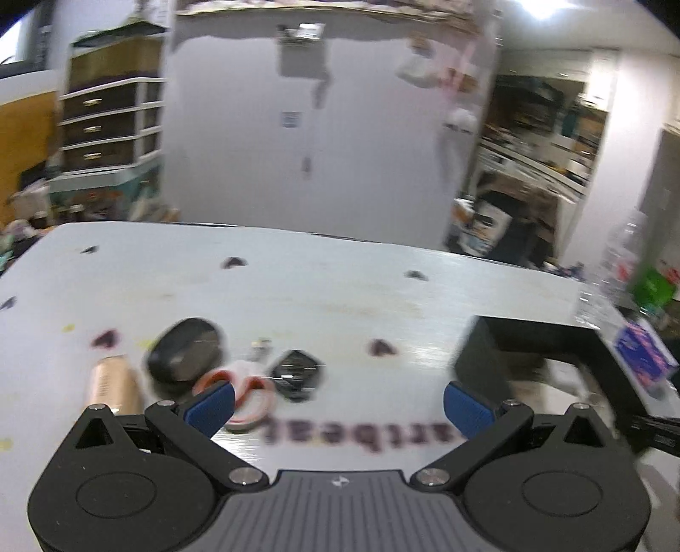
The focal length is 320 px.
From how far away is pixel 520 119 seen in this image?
2.417m

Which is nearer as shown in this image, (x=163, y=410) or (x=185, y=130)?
(x=163, y=410)

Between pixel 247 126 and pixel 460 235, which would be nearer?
pixel 247 126

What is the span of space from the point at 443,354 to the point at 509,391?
0.120 meters

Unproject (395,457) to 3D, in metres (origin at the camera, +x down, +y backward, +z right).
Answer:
(0.113, -0.222, 0.043)

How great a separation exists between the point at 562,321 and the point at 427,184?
0.804m

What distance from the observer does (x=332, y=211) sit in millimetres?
1108

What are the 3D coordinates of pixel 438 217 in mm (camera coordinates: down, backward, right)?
(-359, -1150, 386)

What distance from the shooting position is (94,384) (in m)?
0.177

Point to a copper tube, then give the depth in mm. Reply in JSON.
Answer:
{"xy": [111, 389], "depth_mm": 179}

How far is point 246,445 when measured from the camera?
0.211 metres

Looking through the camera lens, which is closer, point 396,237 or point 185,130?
point 185,130

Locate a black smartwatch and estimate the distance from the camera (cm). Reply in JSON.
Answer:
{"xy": [296, 374], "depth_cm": 26.0}

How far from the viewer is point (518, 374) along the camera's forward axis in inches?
12.14

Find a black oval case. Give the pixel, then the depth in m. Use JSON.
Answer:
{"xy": [185, 350], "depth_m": 0.231}

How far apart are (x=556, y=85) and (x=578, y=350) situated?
2.743 m

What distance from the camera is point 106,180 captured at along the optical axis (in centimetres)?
66.9

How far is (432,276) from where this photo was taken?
1.474 feet

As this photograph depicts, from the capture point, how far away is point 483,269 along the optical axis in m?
0.502

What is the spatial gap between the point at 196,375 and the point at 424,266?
358 mm

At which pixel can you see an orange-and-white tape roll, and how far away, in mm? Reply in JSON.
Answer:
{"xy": [242, 393], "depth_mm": 237}
